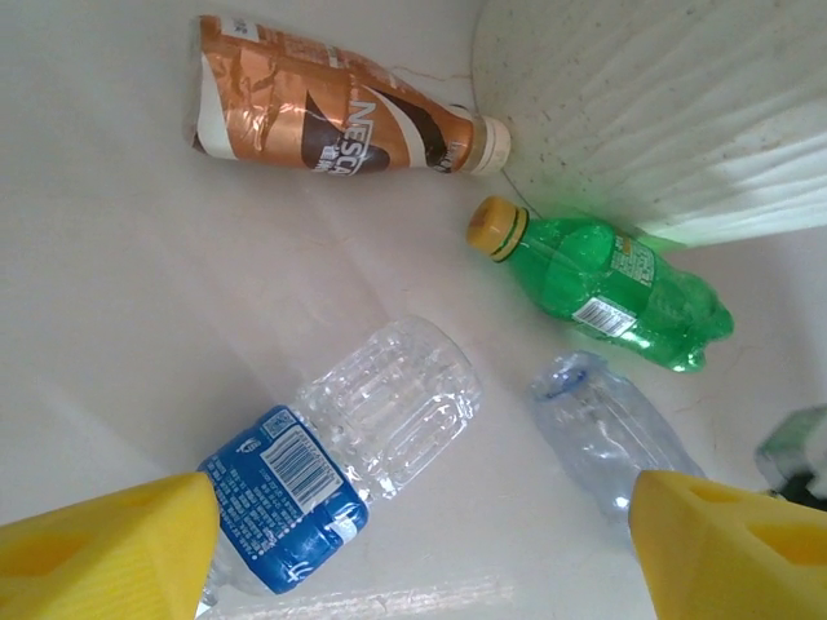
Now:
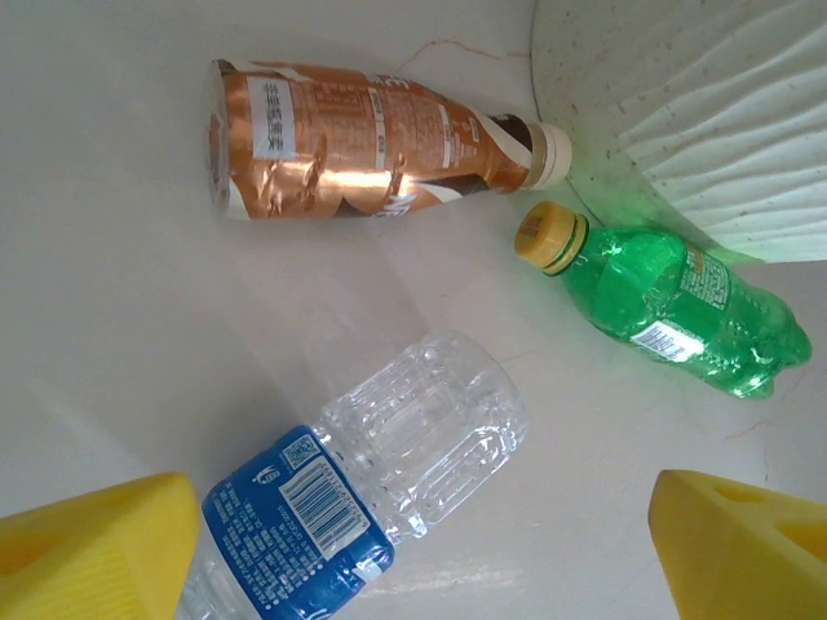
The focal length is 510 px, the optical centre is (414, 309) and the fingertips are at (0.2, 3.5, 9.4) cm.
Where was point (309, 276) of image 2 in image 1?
[282, 276]
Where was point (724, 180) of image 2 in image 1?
[636, 171]
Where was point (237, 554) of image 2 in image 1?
[224, 512]
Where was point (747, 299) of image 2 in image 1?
[672, 278]
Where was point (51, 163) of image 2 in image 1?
[46, 183]
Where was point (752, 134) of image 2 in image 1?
[651, 131]
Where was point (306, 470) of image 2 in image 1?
[284, 438]
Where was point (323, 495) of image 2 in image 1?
[300, 457]
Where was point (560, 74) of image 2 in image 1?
[496, 90]
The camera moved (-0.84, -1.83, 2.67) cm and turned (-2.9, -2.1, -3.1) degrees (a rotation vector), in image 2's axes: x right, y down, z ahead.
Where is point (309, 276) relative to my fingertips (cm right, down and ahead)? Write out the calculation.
In image 1: (282, 276)
Lens distortion: small
Corrected for the turn = (282, 276) rotated by (2.9, 2.1, 3.1) degrees = (304, 244)
Parallax in y = 244 - 276 = -32 px
Pixels from centre = 244 - 309 = -65 px
Depth = (focal length · move down - pixels from centre · move ahead) / parallax = (510 · (-1.83) - (-65) · 2.67) / (-32) = (-933.3 - (-173.55)) / (-32) = -759.75 / (-32) = 23.7 cm
Right of the camera = (x - centre x) · depth / focal length = (309 - 414) · 23.7 / 510 = -4.9 cm
Down from the camera = (y - centre y) · depth / focal length = (276 - 309) · 23.7 / 510 = -1.5 cm
Offset = (right, down, depth) - fingertips = (-4.9, -1.5, 23.7) - (0.2, 3.5, 9.4) = (-5.1, -5.0, 14.3) cm
Would closing now pinch that exact spot? no
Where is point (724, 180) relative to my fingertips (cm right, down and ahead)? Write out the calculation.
In image 1: (636, 171)
Lens distortion: small
Corrected for the turn = (636, 171) rotated by (2.9, 2.1, 3.1) degrees = (670, 153)
Parallax in x = 670 - 724 = -54 px
Pixels from centre = 670 - 414 = 256 px
Depth = (focal length · move right - pixels from centre · move ahead) / parallax = (510 · (-0.84) - 256 · 2.67) / (-54) = (-428.4 - 683.52) / (-54) = -1111.92 / (-54) = 20.6 cm
Right of the camera ≈ 12.7 cm
Down from the camera ≈ -5.3 cm
Offset = (right, down, depth) - fingertips = (12.7, -5.3, 20.6) - (0.2, 3.5, 9.4) = (12.5, -8.8, 11.2) cm
Would closing now pinch that exact spot? no
